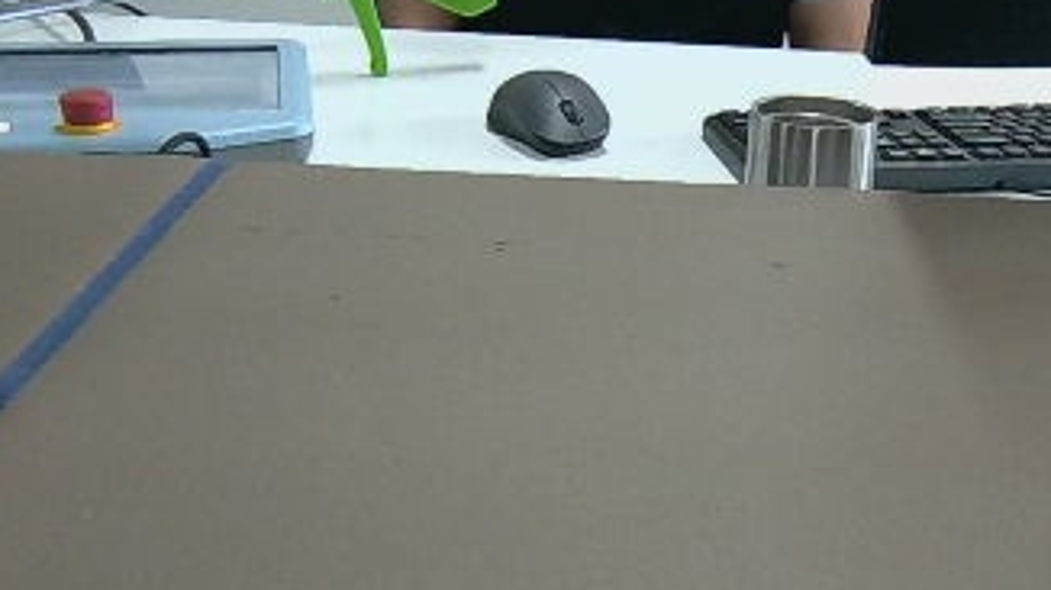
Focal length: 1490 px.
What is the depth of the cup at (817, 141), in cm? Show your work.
True span ≈ 5.5 cm
Edge pixels: (750, 139), (875, 143)
Span in pixels = √((875 - 750)² + (143 - 139)²) = 125 px
Distance = focal length · true span / span in pixels = 1490 · 5.5 / 125 = 65.6 cm
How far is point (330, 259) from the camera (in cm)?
52.1
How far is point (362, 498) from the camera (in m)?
0.379
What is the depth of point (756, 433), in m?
0.424
